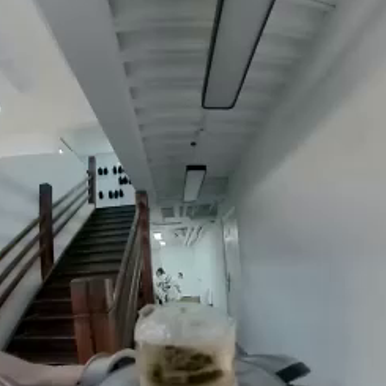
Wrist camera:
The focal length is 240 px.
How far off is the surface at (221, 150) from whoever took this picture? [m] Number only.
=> 3.41
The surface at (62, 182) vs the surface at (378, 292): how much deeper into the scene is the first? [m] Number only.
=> 3.92
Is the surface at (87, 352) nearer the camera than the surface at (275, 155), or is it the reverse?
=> surface at (87, 352)
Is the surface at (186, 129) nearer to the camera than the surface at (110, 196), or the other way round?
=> surface at (186, 129)
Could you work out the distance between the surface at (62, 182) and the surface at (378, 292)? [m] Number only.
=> 5.51
